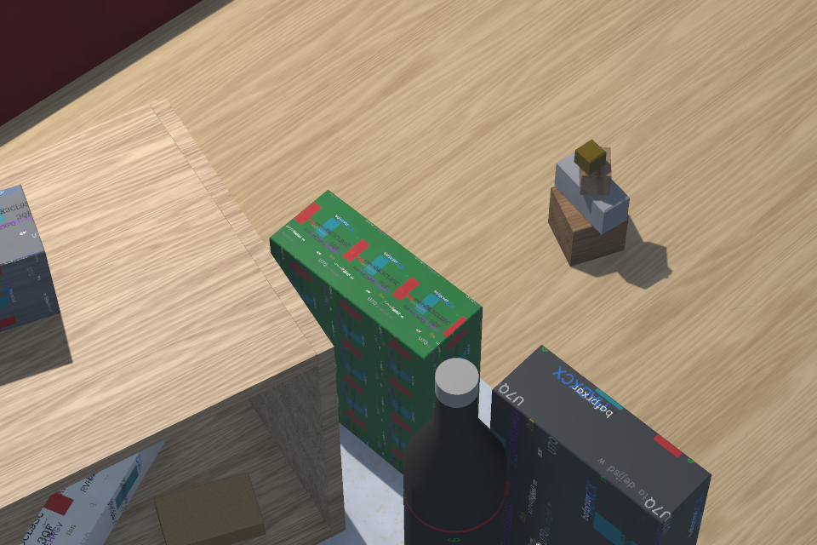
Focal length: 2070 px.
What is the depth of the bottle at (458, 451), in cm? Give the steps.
Actual size ≈ 7.3 cm
Opposite edges: (404, 451), (505, 451)
Size in the image = 505 - 404 = 101 px
Depth = focal length * actual size / size in the image = 2070 * 7.3 / 101 = 149.6 cm
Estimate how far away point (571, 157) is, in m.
1.808
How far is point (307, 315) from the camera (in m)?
1.489
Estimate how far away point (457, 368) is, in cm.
142.7
